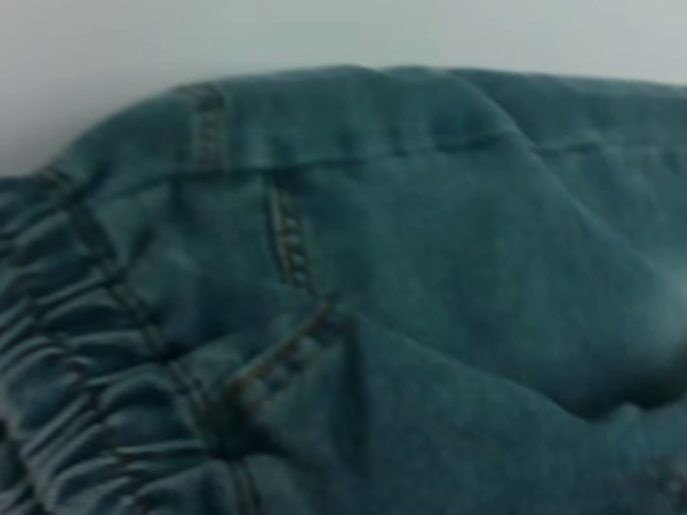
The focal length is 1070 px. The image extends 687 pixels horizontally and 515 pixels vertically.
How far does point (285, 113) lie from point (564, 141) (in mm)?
139

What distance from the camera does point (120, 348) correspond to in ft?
0.83

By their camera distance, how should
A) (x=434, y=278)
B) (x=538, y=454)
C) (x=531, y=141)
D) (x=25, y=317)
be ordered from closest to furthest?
(x=25, y=317) < (x=538, y=454) < (x=434, y=278) < (x=531, y=141)

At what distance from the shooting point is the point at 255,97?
31.9 cm

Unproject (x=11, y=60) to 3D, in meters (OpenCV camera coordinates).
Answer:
(-0.096, -0.057, 0.304)

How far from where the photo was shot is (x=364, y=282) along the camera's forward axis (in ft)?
1.06

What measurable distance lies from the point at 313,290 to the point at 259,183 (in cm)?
3.6

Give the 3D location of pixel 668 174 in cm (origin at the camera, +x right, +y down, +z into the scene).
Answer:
(13.2, -3.4, 45.0)

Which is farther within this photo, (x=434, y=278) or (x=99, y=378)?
(x=434, y=278)

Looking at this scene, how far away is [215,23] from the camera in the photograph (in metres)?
0.36

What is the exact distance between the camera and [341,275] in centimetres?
31.9

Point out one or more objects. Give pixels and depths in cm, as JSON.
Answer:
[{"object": "waistband", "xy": [67, 398], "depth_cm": 24.0}]

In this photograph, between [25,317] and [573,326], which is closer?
[25,317]

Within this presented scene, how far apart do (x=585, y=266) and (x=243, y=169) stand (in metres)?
0.14

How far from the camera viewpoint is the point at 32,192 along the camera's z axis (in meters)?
0.26

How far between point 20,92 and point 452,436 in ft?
0.50

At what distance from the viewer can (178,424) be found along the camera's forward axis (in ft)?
0.81

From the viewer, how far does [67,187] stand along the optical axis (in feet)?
0.87
